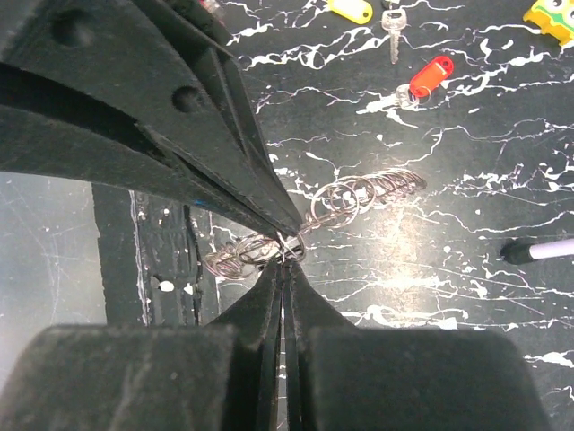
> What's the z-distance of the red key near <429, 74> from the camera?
35.4 centimetres or so.
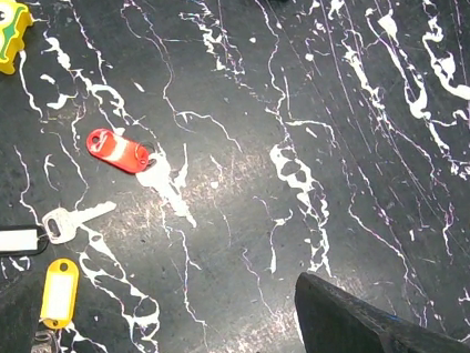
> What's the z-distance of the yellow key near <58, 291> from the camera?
30.5 centimetres or so.
